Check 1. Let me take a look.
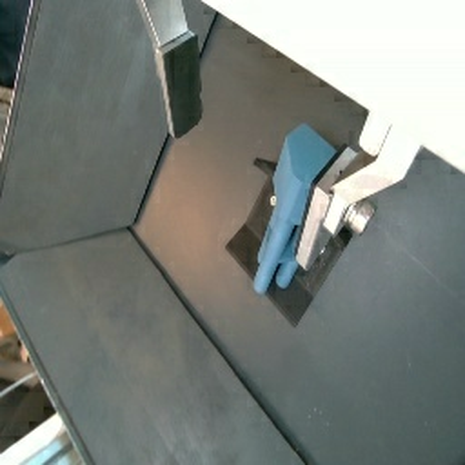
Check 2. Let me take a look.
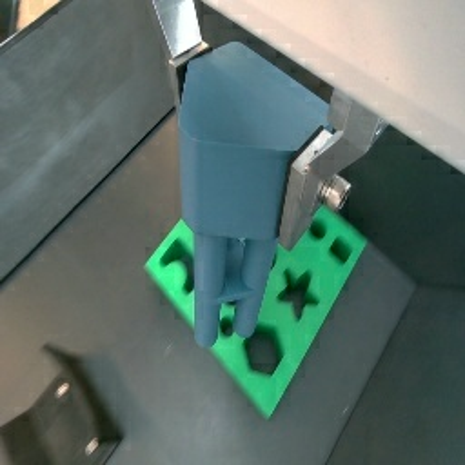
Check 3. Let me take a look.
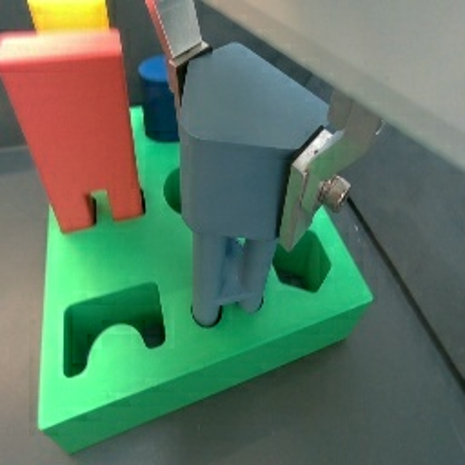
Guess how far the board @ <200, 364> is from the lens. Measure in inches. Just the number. 7.1
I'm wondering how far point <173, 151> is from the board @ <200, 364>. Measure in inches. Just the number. 6.4
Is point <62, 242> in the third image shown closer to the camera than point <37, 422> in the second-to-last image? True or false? True.
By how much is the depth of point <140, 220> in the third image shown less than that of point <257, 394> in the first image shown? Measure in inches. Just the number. 7.5
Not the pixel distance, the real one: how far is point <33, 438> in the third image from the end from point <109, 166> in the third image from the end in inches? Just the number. 12.9
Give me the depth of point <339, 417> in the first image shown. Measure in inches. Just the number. 14.5
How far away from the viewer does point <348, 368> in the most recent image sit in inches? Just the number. 9.5
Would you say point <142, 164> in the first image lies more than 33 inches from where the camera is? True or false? False.
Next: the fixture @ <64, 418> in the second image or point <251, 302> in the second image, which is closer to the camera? point <251, 302> in the second image
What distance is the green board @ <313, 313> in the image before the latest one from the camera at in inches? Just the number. 14.9
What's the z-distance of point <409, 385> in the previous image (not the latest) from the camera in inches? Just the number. 13.8
